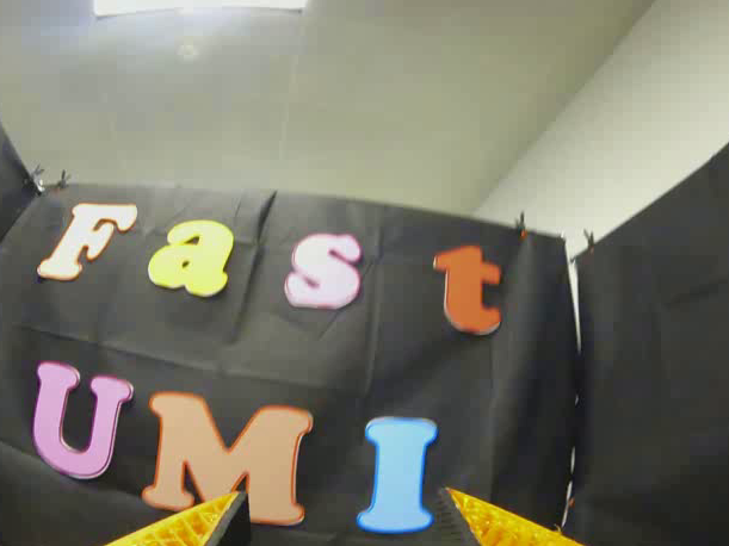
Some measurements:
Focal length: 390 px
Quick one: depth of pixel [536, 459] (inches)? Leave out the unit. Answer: 24.4
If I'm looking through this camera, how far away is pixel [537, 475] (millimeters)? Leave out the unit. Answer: 603
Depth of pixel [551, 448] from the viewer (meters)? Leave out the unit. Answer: 0.639
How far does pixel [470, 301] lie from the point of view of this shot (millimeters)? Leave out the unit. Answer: 768
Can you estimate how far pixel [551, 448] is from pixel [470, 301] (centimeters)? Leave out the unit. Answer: 37.7
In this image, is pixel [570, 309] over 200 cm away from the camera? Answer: No.
